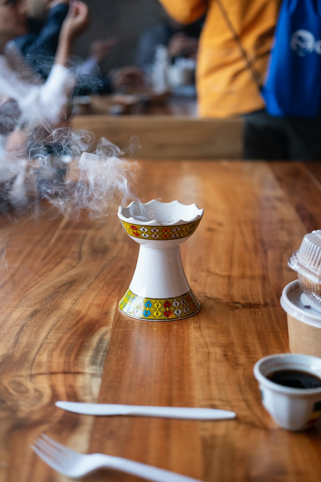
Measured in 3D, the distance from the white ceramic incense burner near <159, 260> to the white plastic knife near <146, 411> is 21.6 cm.
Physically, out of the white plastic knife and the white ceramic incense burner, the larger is the white plastic knife.
